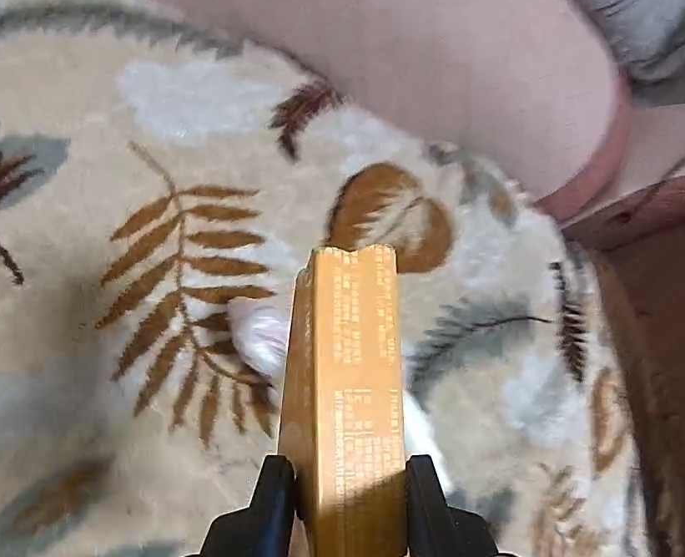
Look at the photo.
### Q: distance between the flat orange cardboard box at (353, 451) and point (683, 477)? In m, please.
0.716 metres

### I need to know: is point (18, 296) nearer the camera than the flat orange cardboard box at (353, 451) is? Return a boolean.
false

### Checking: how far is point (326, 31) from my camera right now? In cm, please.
41.8 centimetres

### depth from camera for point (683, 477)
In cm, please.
57.3 centimetres

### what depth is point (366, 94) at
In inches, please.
18.8 inches

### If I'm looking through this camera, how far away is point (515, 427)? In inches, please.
15.4 inches

